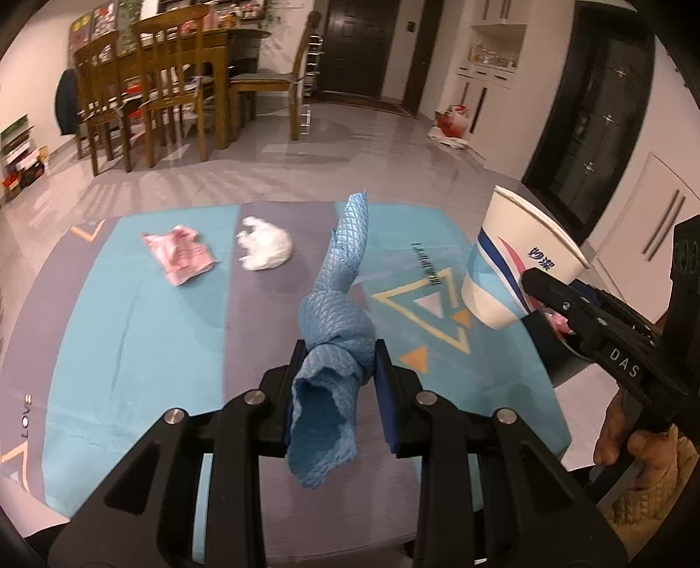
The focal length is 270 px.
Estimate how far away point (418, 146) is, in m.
1.904
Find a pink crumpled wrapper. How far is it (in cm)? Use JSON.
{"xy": [182, 254], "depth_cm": 26.4}
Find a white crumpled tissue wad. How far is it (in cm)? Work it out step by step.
Location: (265, 249)
Edge pixels: (239, 245), (291, 238)
Size in pixels = √((291 - 239)² + (245 - 238)²) = 52 px
Real size ≈ 6.7 cm
Distance from the camera = focal length × real size / size in pixels = 270 × 6.7 / 52 = 34.8 cm
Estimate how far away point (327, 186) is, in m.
1.173
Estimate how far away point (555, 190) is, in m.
1.758
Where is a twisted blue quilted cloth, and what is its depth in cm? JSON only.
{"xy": [339, 315], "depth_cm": 10.7}
